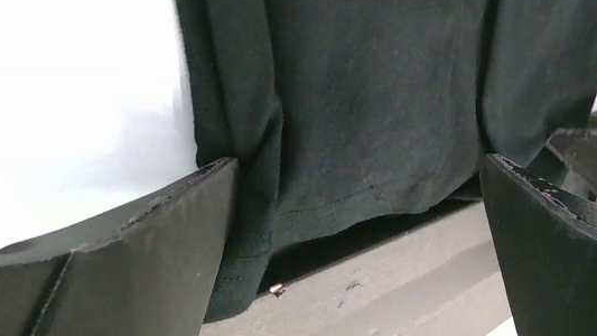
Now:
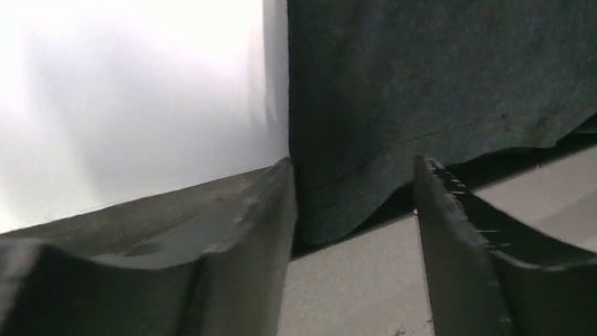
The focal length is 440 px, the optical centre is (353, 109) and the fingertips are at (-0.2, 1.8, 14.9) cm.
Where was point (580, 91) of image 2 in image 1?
[448, 158]
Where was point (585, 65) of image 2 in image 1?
[452, 134]
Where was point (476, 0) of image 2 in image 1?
[336, 82]
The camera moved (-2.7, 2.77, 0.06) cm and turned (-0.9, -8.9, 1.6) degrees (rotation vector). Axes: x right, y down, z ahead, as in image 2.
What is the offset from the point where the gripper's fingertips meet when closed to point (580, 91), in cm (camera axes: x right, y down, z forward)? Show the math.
In image 1: (448, 158)
Lens distortion: small
Corrected for the turn = (448, 158) rotated by (0.9, 8.9, -1.6) degrees = (524, 149)
Shift in y = 149 − 91 = 58 px
Pixels from centre = 149 − 109 = 40 px
Depth = (focal length × move down − pixels from centre × move ahead) / shift = (440 × 2.77 − 40 × 0.06) / 58 = (1218.8 − 2.4) / 58 = 1216.4 / 58 = 21.0 cm
Right of the camera ≈ 11.0 cm
Down from the camera ≈ -0.9 cm
Offset = (right, down, depth) − fingertips = (11.0, -0.9, 21.0) − (-0.2, 1.8, 14.9) = (11.2, -2.7, 6.1) cm
Between the fingers? no
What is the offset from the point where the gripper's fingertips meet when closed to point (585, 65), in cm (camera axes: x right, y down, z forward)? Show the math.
In image 1: (452, 134)
Lens distortion: small
Corrected for the turn = (452, 134) rotated by (0.9, 8.9, -1.6) degrees = (528, 124)
Shift in y = 124 − 65 = 59 px
Pixels from centre = 124 − 109 = 15 px
Depth = (focal length × move down − pixels from centre × move ahead) / shift = (440 × 2.77 − 15 × 0.06) / 59 = (1218.8 − 0.9) / 59 = 1217.9 / 59 = 20.6 cm
Right of the camera = (x − centre x) × depth / focal length = (585 − 353) × 20.6 / 440 = 10.9 cm
Down from the camera = (y − centre y) × depth / focal length = (65 − 109) × 20.6 / 440 = -2.1 cm
Offset = (right, down, depth) − fingertips = (10.9, -2.1, 20.6) − (-0.2, 1.8, 14.9) = (11.1, -3.9, 5.7) cm
Between the fingers? no
